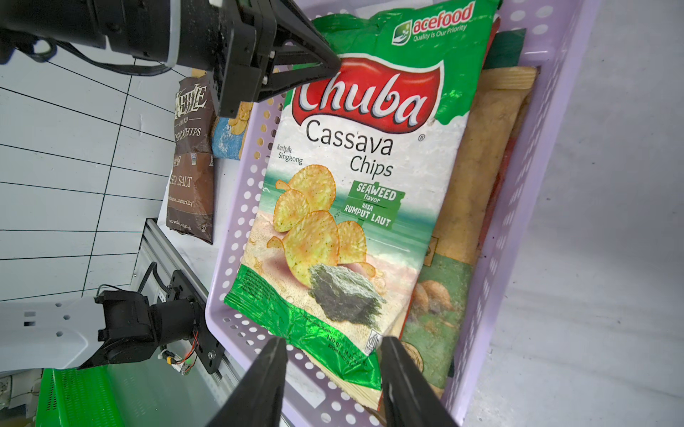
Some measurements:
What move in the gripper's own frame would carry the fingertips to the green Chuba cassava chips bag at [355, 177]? right 1.7 centimetres, up 2.3 centimetres, forward 13.0 centimetres
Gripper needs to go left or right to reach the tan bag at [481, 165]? right
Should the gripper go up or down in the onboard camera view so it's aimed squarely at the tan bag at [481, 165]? up
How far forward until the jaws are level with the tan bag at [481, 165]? 11.1 centimetres
